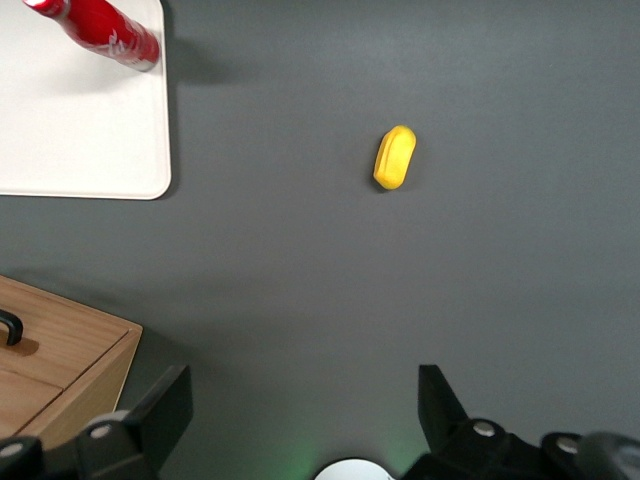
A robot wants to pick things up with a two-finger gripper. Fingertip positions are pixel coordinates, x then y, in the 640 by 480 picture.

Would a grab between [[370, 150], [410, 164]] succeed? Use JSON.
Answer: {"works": true}

